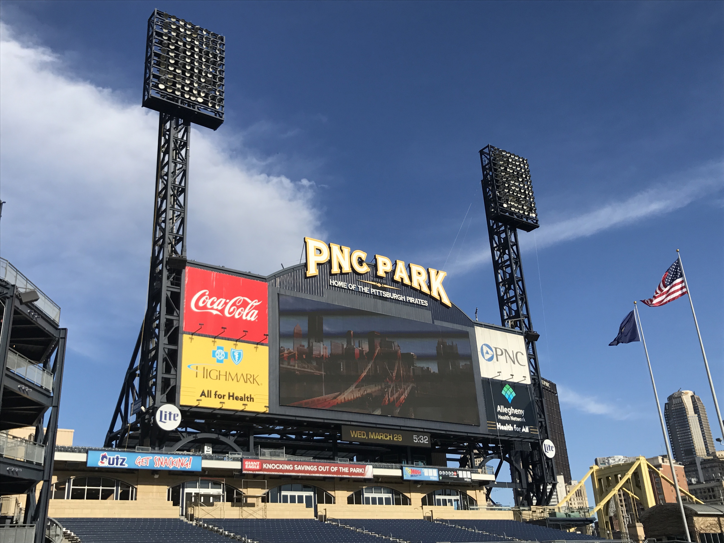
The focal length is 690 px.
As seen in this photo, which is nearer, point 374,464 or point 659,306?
point 659,306

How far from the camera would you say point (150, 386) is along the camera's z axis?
41031 millimetres

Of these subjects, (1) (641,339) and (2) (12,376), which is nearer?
(2) (12,376)

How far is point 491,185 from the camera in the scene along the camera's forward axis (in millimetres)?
65312

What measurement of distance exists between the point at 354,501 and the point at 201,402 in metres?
12.7

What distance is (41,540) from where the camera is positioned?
25.2 meters

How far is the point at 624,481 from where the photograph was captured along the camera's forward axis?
198 feet

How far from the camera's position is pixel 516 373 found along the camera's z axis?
55594 millimetres

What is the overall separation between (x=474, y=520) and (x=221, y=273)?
80.9ft

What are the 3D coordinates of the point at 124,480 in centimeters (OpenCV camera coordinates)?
(-1278, 1123, 3731)

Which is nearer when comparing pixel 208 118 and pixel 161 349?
pixel 161 349

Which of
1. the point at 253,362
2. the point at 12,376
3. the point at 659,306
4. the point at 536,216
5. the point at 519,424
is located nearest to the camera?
the point at 12,376

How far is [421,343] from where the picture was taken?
166 ft

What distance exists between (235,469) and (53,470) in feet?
31.7

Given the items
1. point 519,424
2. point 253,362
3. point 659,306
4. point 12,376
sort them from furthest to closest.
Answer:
point 519,424, point 253,362, point 659,306, point 12,376

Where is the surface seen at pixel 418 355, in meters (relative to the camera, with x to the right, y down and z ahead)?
(4.07, 6.08, 49.88)

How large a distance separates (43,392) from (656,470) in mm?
53708

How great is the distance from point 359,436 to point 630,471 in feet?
96.7

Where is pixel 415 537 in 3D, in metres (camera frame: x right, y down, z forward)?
(3.03, 15.22, 39.56)

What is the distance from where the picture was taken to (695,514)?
48.8 meters

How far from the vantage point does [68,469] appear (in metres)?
35.8

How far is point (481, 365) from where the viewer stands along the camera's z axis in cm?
5350

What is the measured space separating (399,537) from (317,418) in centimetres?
873
